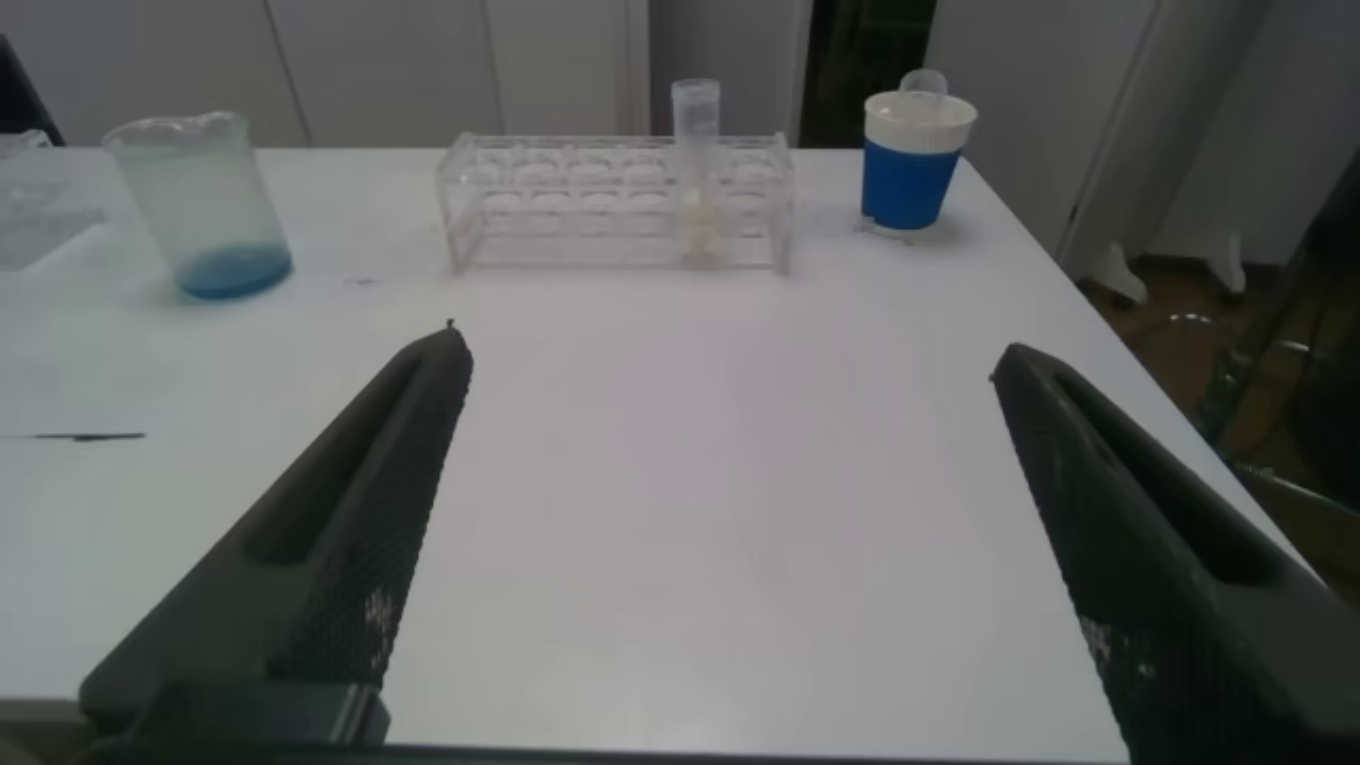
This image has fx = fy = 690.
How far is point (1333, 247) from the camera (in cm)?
88.9
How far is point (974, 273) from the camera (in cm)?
48.6
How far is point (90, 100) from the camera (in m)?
1.249
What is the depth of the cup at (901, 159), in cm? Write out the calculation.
Real size ~ 11.8 cm
Endpoints: (875, 229), (935, 72)
Apparent size = sqrt((935 - 875)**2 + (229 - 72)**2) = 168 px
Depth = focal length * real size / apparent size = 690 * 11.8 / 168 = 48.5 cm
